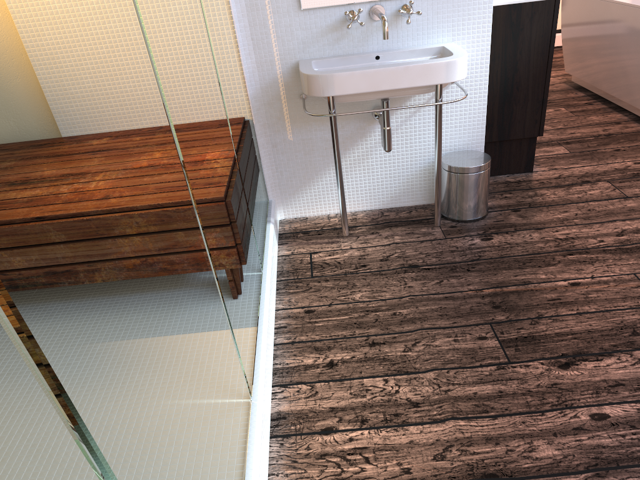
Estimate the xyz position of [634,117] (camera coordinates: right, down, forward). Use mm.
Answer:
(2017, -929, 3550)

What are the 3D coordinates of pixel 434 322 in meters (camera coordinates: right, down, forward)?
(0.40, 0.21, 1.96)

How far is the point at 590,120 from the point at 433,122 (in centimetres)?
165

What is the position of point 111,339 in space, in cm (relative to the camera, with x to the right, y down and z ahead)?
(-25, 9, 66)

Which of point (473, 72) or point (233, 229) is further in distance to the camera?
point (473, 72)

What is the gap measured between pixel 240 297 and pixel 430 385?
2.12ft

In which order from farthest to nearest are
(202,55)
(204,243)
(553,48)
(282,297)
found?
(553,48) > (282,297) > (202,55) > (204,243)

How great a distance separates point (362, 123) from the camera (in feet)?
8.27

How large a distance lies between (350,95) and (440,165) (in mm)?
477

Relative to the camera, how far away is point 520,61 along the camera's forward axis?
2.63m

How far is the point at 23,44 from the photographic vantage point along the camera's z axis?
1.79 feet

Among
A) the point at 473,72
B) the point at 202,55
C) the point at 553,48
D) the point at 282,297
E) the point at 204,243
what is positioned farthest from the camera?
the point at 553,48

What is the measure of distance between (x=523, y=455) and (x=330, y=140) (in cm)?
161

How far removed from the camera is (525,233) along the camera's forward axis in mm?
2418

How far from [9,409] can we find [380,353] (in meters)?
1.48

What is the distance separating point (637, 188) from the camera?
2.68m

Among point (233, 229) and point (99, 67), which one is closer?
point (99, 67)

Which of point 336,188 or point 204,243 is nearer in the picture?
point 204,243

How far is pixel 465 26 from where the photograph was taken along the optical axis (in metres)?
2.31

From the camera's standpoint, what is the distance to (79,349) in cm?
58

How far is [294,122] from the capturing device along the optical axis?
2.50 meters

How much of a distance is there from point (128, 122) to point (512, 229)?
2002mm

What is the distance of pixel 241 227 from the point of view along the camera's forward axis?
5.70 ft
